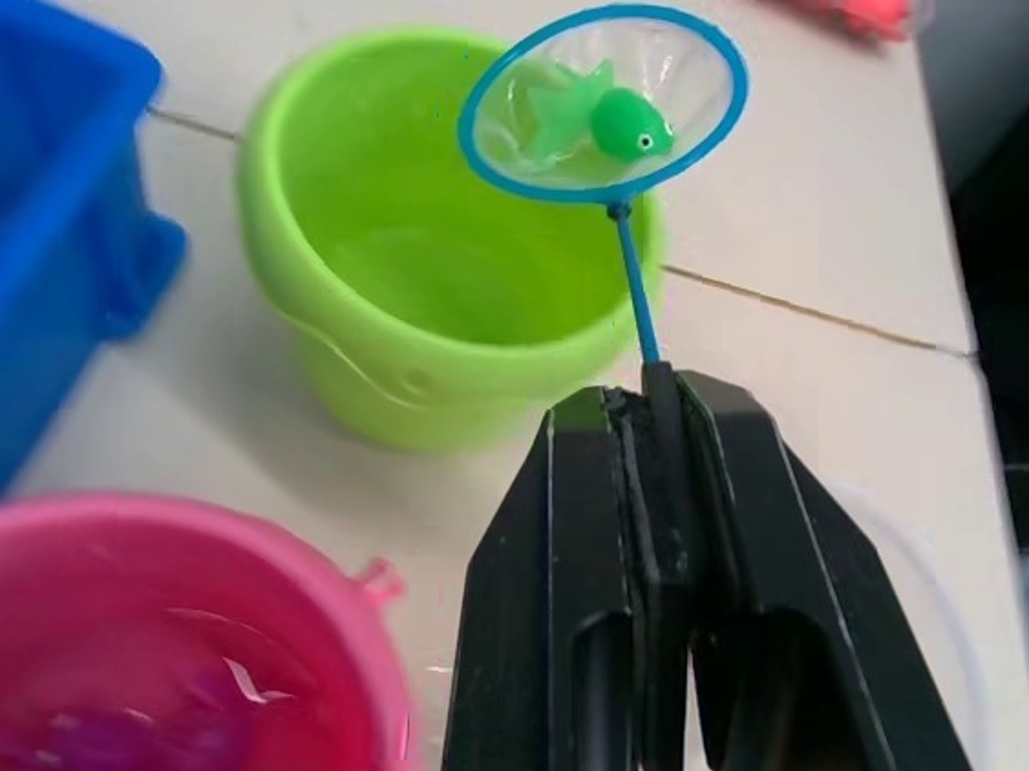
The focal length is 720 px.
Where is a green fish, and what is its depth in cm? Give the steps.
Location: (625, 123)
Endpoints: (532, 111), (657, 111)
Size in the image = 657 - 532 = 125 px
Physical size: about 3.2 cm
Depth = focal length * physical size / size in the image = 720 * 3.2 / 125 = 18.4 cm
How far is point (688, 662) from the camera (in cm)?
6.5
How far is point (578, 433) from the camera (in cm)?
7.3
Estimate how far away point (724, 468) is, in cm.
6.7
